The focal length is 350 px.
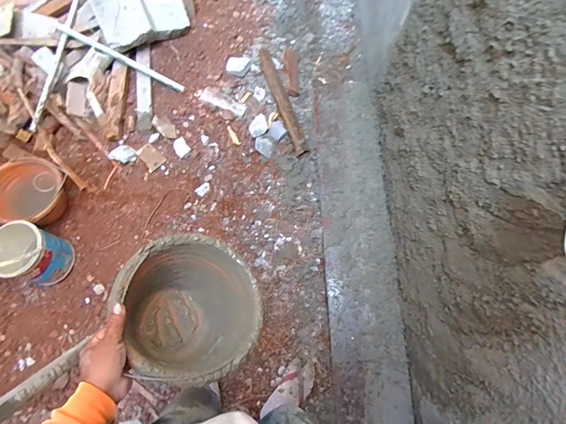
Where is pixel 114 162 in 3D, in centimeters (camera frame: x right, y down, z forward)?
(-72.4, -21.3, 146.6)

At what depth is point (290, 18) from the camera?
177.9cm

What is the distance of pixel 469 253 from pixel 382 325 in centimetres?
54.9

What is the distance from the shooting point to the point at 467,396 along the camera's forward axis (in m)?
0.836

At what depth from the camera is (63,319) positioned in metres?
1.288

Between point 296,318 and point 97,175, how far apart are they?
102.5 cm

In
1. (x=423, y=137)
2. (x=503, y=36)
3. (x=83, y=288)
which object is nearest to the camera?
(x=503, y=36)

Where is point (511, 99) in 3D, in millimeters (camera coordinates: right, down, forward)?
(419, -205, 655)

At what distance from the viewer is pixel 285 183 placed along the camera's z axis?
4.826 ft

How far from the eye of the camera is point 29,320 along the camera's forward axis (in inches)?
50.45

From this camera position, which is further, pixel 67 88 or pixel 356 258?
pixel 67 88

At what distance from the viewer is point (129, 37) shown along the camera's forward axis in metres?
1.573

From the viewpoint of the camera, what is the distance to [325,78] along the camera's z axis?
1610 millimetres

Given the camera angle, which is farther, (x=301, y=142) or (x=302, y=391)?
(x=301, y=142)

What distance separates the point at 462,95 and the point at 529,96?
21.9cm

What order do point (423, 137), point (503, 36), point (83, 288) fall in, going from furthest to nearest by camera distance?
1. point (83, 288)
2. point (423, 137)
3. point (503, 36)

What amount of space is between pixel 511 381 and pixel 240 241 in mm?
973

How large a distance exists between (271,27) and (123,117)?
0.863 metres

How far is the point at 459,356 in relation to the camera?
34.11 inches

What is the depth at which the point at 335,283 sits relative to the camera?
1286 millimetres

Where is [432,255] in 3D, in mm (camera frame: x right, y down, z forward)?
(426, 124, 1002)

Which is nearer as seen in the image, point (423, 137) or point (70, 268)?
point (423, 137)

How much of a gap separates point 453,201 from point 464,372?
0.415 metres
